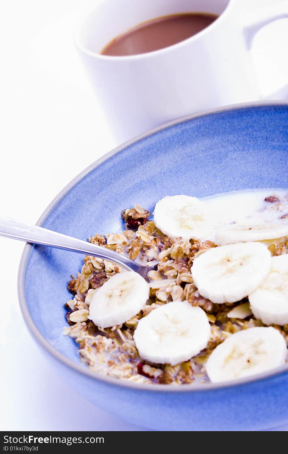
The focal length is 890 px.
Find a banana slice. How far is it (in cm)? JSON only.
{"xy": [231, 271], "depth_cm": 36.5}
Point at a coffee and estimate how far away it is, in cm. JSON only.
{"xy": [158, 33], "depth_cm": 48.3}
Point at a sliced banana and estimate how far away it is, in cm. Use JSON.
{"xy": [246, 354], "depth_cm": 33.7}
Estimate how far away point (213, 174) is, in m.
0.455
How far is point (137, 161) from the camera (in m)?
0.451
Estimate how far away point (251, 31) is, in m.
0.453
